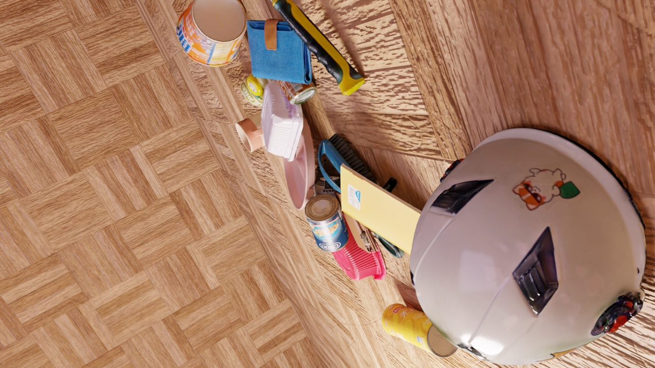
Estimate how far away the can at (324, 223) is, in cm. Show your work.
Opposite edges: (318, 195), (335, 251)
Actual span parallel to the image plane ≈ 12.6 cm
Apparent span = sqrt((335 - 318)^2 + (251 - 195)^2) = 59 px
Focal length ≈ 470 px
Distance = focal length * actual span / apparent span = 470 * 12.6 / 59 = 100.4 cm
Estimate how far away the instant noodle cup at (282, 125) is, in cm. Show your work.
Opposite edges: (278, 83), (267, 151)
Actual span parallel to the image plane ≈ 14.5 cm
Apparent span = sqrt((278 - 267)^2 + (151 - 83)^2) = 69 px
Distance = focal length * actual span / apparent span = 470 * 14.5 / 69 = 98.8 cm
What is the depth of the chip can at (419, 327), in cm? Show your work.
Opposite edges: (382, 314), (457, 348)
Actual span parallel to the image plane ≈ 16.7 cm
Apparent span = sqrt((457 - 382)^2 + (348 - 314)^2) = 82 px
Distance = focal length * actual span / apparent span = 470 * 16.7 / 82 = 95.7 cm
